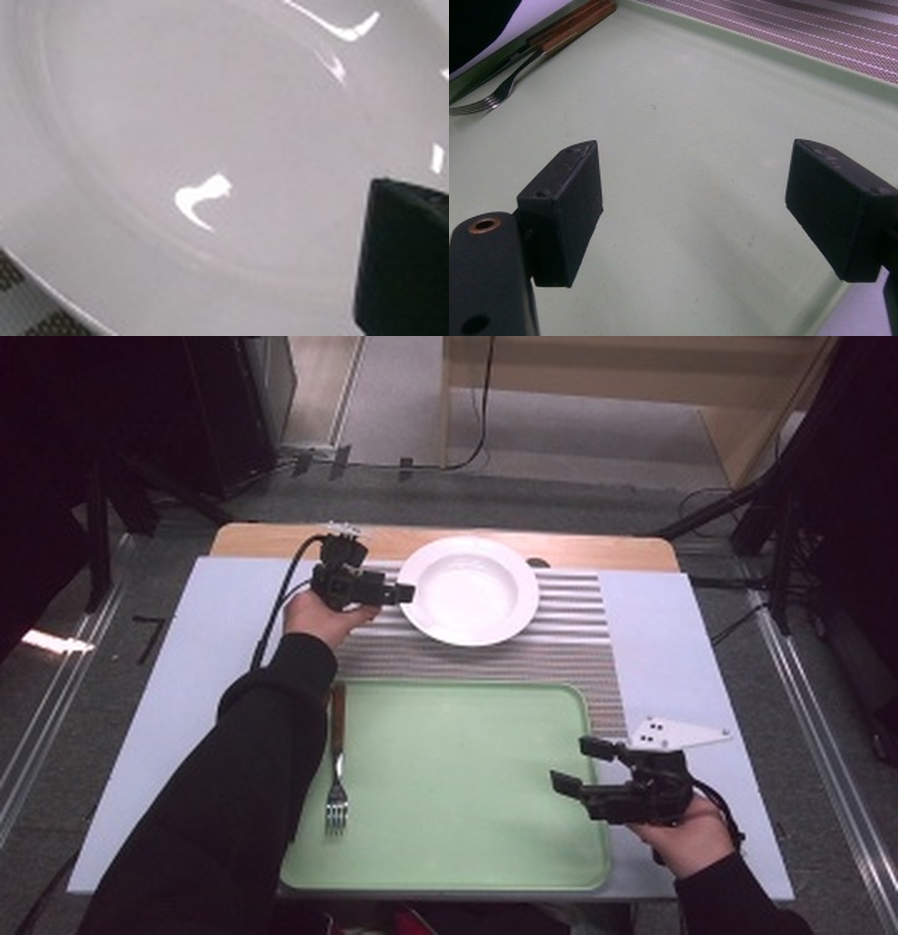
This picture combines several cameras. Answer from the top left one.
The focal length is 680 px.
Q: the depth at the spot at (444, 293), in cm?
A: Roughly 8.9 cm from the viewpoint.
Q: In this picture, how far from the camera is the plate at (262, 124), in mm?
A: The camera is 217 mm from the plate at (262, 124).
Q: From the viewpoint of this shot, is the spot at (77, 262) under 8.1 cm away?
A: no
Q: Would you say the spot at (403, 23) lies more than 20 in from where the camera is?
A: no
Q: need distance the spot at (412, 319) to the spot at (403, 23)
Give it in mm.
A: 178 mm or so.
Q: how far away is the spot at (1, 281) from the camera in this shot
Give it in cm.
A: About 16.1 cm from the camera.
